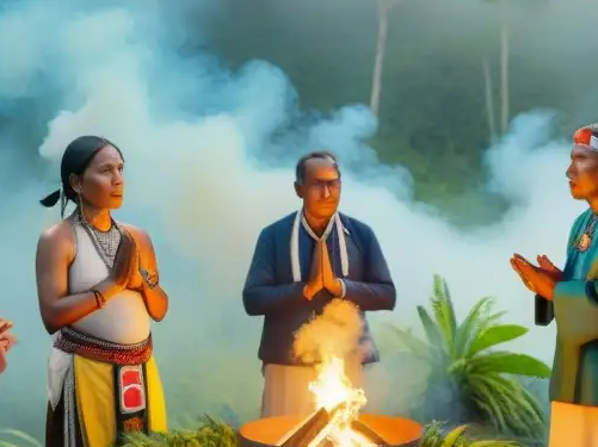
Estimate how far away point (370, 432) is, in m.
4.348
